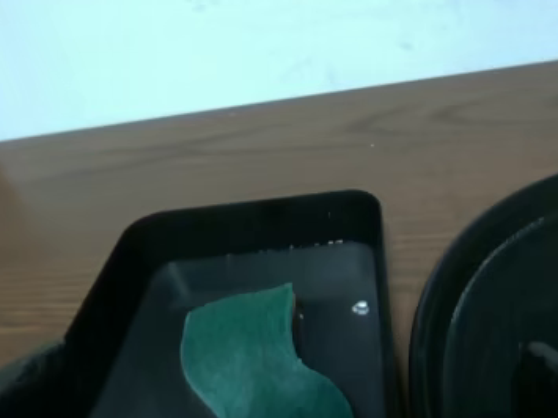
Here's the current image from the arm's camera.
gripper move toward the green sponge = Left 1 centimetre, down 13 centimetres and forward 10 centimetres
